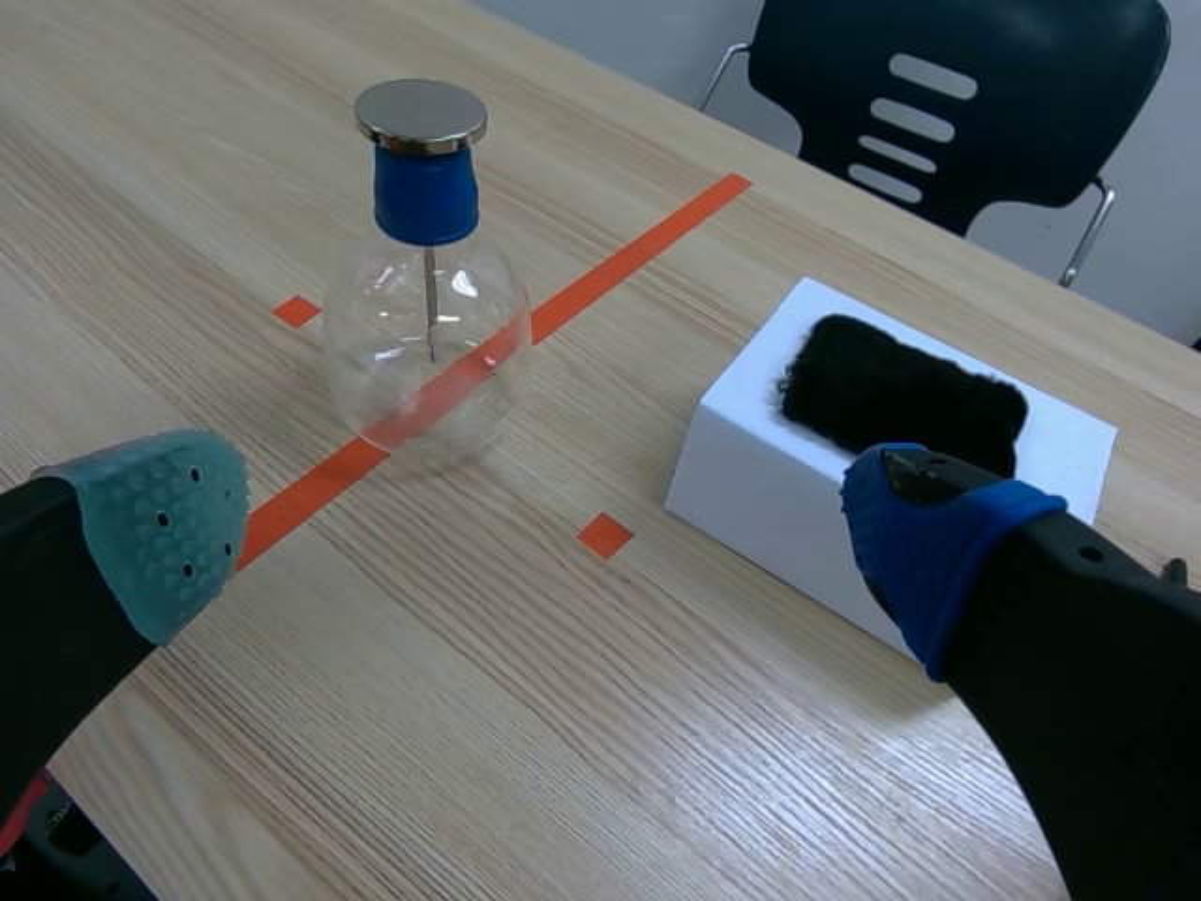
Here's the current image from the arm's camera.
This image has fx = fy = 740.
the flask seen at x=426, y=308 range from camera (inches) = 11.5
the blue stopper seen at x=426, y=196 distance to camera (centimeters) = 26.8
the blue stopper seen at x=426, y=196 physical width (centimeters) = 3.8
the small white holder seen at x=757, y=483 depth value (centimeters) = 30.3
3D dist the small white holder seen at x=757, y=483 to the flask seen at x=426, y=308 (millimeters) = 151
